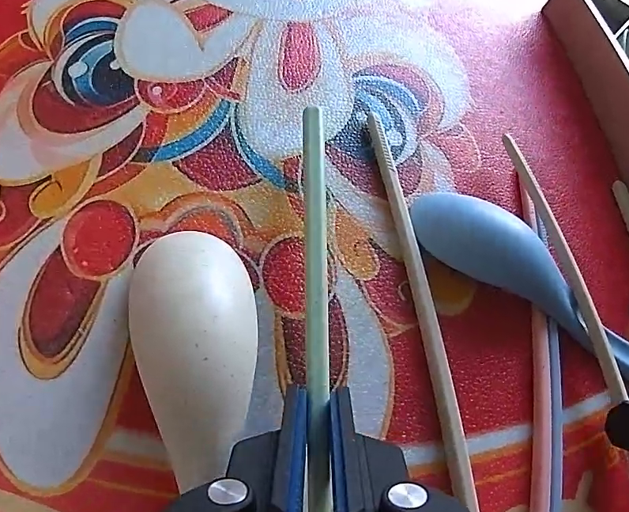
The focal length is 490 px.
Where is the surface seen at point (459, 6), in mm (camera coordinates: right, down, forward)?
(89, -154, 263)

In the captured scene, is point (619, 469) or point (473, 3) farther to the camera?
point (473, 3)

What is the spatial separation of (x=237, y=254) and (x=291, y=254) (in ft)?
0.060

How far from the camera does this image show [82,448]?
117mm

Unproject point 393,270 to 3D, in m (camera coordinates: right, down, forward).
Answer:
(0.028, 0.005, 0.170)

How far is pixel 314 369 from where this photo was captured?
126mm

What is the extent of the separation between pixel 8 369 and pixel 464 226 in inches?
6.19

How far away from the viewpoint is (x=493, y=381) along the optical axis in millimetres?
163

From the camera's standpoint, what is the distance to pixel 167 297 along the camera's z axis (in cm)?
12.8

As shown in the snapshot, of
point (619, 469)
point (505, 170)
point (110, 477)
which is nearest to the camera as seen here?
point (110, 477)

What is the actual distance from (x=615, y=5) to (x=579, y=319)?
279 millimetres

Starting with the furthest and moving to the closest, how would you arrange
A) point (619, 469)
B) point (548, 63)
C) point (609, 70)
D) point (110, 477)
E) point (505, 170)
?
point (548, 63) > point (609, 70) > point (505, 170) > point (619, 469) > point (110, 477)

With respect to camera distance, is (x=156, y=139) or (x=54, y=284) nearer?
(x=54, y=284)

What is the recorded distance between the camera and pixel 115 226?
5.79 inches

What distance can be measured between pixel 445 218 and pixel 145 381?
4.54 inches

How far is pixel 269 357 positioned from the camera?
144mm

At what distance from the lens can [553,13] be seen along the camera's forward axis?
28.7 cm

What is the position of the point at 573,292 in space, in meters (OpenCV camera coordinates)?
(0.105, 0.014, 0.177)

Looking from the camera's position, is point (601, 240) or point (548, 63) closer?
point (601, 240)

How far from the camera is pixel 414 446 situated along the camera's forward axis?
145 millimetres

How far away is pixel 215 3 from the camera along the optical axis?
20.3 cm

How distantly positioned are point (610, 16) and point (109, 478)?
1.383 ft

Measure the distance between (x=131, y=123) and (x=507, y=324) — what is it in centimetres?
15.9
